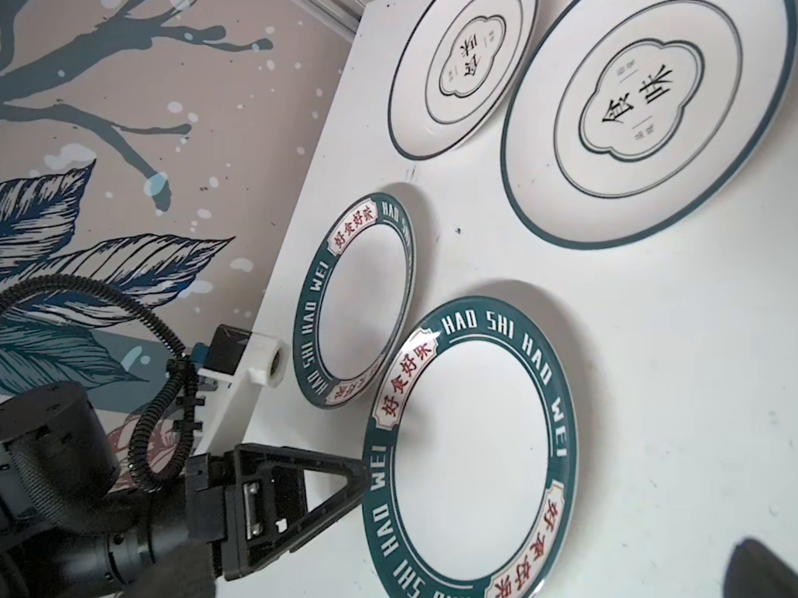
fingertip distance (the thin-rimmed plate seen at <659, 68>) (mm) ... 283
